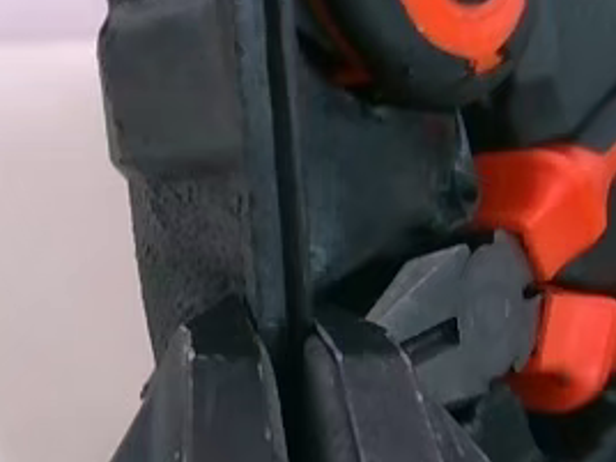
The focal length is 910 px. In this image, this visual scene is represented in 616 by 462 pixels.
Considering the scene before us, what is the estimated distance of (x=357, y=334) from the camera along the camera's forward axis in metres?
0.078

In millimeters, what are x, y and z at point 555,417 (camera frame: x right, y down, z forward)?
(35, 27, 131)

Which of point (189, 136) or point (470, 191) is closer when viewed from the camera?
point (189, 136)

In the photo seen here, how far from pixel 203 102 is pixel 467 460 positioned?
3.9cm

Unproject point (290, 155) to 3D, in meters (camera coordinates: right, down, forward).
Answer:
(-0.002, -0.007, 0.082)

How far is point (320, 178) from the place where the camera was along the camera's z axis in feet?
0.314

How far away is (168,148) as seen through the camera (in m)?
0.084

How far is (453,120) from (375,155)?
0.013 meters

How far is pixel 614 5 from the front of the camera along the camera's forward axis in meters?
0.133

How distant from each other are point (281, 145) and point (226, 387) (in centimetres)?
2.4

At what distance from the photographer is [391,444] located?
0.212 feet

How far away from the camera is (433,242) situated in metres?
0.108

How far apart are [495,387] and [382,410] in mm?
54

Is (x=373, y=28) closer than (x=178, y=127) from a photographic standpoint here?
No

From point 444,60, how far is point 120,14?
1.81 inches

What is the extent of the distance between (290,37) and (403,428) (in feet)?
0.120

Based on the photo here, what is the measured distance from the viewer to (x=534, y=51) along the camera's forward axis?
11.9cm

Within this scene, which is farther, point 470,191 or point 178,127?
point 470,191

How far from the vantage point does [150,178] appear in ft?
0.286

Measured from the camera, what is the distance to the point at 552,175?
0.119 meters

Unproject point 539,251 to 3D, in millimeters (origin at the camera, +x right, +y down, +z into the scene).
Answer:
(29, 3, 117)
